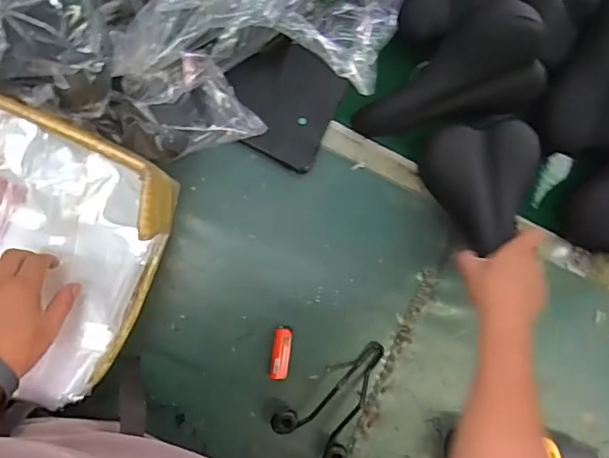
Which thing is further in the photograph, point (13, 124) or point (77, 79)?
point (13, 124)

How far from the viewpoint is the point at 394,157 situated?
2.460ft

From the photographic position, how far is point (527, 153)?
0.68 metres

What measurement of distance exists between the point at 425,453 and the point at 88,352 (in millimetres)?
494

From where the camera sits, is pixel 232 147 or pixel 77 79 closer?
pixel 77 79

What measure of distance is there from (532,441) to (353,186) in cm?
40.1

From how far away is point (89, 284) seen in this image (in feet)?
2.14

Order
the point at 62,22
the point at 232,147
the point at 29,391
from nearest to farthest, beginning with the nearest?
the point at 62,22 < the point at 29,391 < the point at 232,147

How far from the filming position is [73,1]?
1.635ft

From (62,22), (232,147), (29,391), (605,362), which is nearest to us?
(62,22)

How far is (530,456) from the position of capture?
45.6 centimetres

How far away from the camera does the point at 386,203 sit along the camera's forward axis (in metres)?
0.75

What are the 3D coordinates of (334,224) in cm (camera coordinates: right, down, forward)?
(4.3, -0.7, 75.5)

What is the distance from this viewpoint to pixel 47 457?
1.303ft

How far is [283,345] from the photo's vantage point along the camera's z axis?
2.421 ft

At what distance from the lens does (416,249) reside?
0.76 meters

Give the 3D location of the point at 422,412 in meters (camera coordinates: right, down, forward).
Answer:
(0.174, 0.269, 0.769)

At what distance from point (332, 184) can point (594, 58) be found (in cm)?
40.2

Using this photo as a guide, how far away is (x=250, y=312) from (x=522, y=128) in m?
0.44

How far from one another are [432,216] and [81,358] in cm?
50.1

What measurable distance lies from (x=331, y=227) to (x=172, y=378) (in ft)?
0.99

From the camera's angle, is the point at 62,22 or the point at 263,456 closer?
the point at 62,22

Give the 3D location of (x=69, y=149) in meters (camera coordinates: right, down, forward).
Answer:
(-0.270, -0.091, 0.609)
